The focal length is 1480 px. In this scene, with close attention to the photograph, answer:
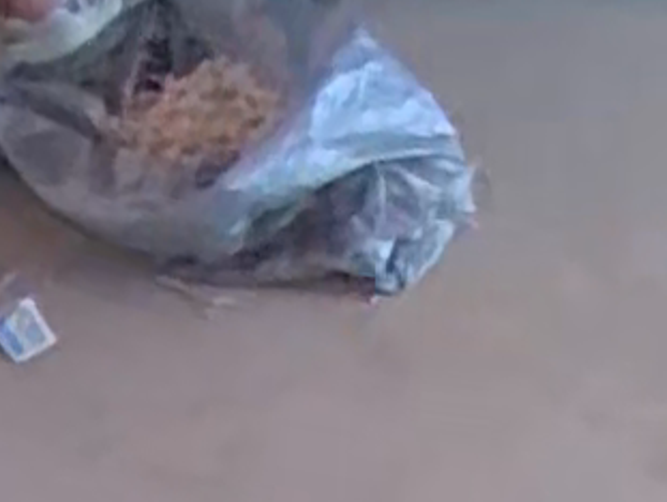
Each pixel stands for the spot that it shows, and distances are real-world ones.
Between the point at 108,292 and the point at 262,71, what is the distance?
28.4cm

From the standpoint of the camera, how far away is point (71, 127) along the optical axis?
1.521m

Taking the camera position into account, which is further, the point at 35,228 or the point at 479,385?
the point at 35,228

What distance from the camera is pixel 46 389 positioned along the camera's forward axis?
137.7 centimetres

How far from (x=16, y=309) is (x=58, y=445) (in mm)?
184

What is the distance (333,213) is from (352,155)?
0.059 m

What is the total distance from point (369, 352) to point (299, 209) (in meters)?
0.182

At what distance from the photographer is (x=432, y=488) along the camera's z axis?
1.369 m

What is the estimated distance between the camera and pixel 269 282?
144.1 cm

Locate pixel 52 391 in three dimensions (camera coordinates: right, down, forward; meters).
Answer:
(-0.262, 0.131, 1.368)

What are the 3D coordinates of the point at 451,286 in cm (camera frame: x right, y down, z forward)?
(12.3, 3.7, 155.8)

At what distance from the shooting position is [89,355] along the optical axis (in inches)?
54.74

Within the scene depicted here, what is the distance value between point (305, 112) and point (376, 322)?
203mm

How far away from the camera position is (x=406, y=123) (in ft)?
5.146

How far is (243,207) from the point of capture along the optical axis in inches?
54.93

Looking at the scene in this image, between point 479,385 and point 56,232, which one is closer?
point 479,385

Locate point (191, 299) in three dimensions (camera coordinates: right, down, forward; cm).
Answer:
(-13.6, 4.6, 142.6)

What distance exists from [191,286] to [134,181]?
11.9 cm

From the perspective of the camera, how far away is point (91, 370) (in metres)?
1.376

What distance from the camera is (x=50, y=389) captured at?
1.374 metres
